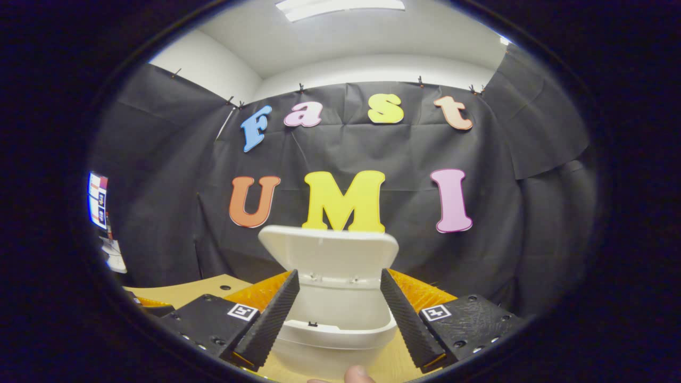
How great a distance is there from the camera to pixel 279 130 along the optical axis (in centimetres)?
88.2

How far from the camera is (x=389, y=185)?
0.697 metres

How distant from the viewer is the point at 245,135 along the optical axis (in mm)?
929

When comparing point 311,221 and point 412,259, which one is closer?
point 412,259

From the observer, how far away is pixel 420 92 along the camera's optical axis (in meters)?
0.774

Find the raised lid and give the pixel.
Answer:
(330,250)

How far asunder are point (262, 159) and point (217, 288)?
83.3 cm

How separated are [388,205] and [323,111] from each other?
69.2 centimetres

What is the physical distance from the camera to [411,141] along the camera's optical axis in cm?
73.5

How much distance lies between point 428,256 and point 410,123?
730mm

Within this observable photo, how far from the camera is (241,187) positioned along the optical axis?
2.719ft

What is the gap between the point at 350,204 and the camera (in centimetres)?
71.2

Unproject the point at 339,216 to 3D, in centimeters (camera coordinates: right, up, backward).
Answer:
(-1.1, -9.5, -71.0)

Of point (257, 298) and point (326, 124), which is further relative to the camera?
point (326, 124)

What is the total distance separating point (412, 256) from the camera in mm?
608

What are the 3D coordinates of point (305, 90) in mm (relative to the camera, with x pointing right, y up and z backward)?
(-259, 836, -949)

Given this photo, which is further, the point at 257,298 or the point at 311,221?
the point at 311,221

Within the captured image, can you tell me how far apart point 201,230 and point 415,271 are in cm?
120.7
